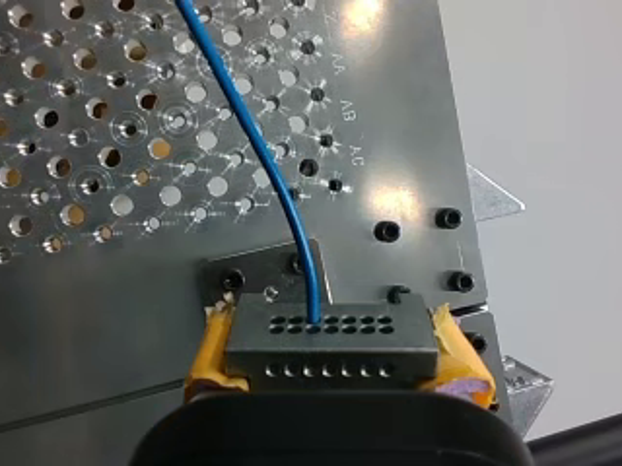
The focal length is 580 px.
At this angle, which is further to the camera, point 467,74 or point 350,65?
point 467,74

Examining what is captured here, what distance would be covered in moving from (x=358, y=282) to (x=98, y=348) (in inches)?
4.53

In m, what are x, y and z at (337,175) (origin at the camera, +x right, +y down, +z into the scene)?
(0.012, -0.025, 0.259)

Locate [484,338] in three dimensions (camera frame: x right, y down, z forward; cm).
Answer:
(8.1, 5.0, 27.2)

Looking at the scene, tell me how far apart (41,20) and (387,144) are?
5.90 inches

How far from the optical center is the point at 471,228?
0.269 metres

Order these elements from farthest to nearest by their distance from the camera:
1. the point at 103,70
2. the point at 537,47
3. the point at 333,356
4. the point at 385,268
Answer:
the point at 537,47, the point at 385,268, the point at 103,70, the point at 333,356

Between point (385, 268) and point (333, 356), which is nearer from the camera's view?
point (333, 356)

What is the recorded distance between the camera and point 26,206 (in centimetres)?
23.9

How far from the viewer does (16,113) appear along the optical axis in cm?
23.7

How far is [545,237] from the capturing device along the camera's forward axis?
0.304 m

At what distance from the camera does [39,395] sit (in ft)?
0.801

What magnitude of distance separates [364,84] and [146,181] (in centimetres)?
10.3

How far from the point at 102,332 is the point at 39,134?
0.084 m

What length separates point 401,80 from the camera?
0.261 metres

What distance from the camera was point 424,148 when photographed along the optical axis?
10.40 inches

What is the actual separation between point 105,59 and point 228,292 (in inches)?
4.22

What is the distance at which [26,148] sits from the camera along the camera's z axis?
24.0 cm

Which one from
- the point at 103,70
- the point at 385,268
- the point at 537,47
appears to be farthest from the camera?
the point at 537,47

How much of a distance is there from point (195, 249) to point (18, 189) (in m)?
0.073

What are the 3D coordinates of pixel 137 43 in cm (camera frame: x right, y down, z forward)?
(-7.1, -7.7, 24.4)

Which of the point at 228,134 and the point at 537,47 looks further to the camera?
the point at 537,47

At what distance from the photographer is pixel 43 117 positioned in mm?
241
